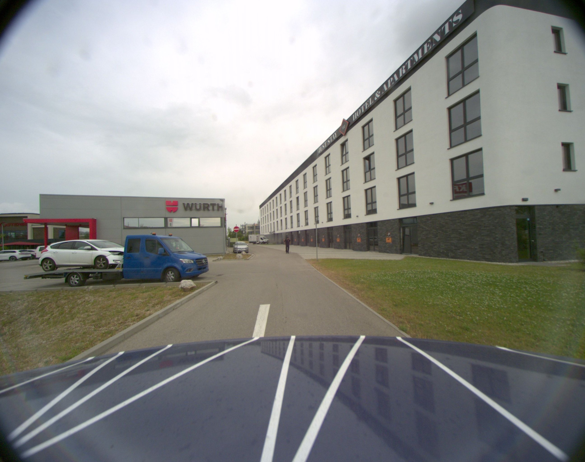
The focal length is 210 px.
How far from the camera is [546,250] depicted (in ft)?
34.1

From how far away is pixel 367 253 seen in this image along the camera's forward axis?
1901 cm

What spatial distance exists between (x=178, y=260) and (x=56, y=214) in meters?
20.9

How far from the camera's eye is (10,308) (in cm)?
729

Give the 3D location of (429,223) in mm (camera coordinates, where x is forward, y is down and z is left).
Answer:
(13957, -655, -9205)

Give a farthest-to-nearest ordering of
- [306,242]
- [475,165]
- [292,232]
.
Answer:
1. [292,232]
2. [306,242]
3. [475,165]

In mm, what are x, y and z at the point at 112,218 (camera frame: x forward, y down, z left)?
(21040, -1490, 18517)

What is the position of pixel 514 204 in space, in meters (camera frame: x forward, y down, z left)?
(10.22, -1.41, -11.00)

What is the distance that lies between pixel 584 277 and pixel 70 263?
20.3 m

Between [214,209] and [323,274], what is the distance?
59.7 feet

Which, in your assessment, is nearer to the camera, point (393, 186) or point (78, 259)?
point (78, 259)

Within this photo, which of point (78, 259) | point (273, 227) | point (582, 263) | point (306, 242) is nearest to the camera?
point (582, 263)

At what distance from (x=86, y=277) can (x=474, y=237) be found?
1969cm

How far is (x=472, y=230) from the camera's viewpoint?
11.5 meters

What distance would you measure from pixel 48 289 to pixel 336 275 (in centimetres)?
1382

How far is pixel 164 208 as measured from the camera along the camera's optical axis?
73.8ft

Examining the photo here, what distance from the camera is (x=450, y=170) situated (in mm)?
12522

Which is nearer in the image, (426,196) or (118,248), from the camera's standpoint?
(118,248)

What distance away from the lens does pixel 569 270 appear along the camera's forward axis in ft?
28.7

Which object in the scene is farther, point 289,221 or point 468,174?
point 289,221

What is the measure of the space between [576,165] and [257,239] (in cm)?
5674

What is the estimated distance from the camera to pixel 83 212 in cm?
2034

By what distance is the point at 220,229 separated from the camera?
24.3m
